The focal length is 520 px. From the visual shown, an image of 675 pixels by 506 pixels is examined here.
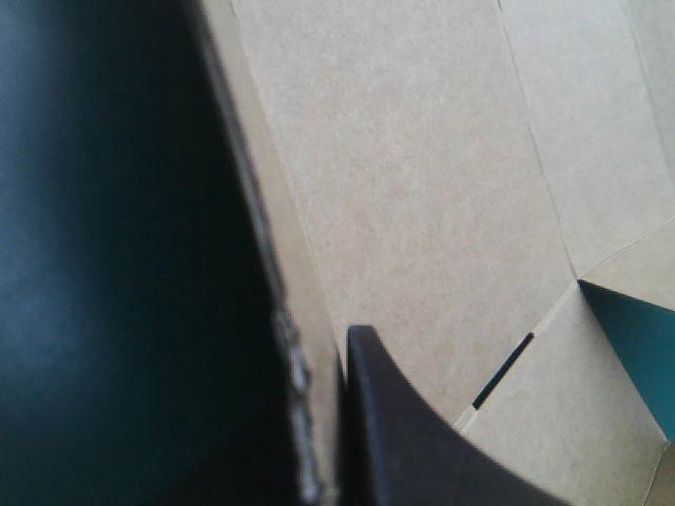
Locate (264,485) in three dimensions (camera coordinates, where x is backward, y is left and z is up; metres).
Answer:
(-0.062, 0.008, -0.031)

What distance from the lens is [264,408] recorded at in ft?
0.272

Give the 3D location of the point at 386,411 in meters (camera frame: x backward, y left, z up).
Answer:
(-0.080, -0.008, -0.028)

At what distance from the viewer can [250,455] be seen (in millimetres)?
70

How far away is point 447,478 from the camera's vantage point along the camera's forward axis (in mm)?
62

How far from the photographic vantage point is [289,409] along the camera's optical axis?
83 mm

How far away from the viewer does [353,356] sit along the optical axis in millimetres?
99

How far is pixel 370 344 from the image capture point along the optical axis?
4.15 inches

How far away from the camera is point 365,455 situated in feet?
0.235

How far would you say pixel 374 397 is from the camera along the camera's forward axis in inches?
3.34

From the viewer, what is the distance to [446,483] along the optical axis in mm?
61
